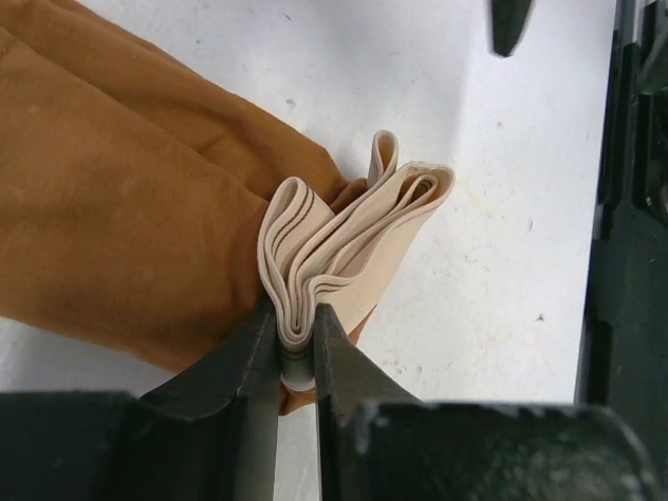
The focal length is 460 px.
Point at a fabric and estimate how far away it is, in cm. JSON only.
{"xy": [77, 173], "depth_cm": 13.1}
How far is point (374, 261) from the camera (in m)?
0.151
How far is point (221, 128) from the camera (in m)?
0.156
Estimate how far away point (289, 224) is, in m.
0.146
